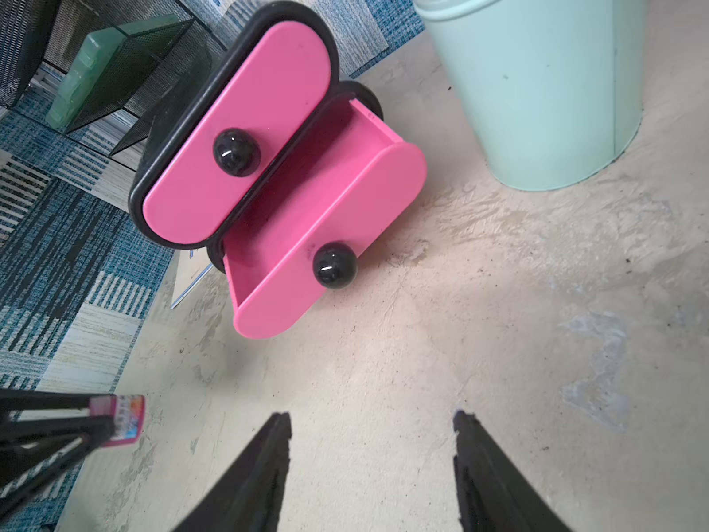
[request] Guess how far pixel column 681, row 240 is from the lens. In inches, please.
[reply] About 6.2 inches from the camera.
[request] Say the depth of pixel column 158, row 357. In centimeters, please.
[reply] 55.9 centimeters.
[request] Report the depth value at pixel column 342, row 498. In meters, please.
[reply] It's roughly 0.229 meters from the lens.
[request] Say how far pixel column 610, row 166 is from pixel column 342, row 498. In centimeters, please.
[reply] About 29.7 centimeters apart.
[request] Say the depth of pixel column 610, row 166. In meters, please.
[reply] Estimated at 0.196 meters.
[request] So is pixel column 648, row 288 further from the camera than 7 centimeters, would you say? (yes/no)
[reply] Yes.
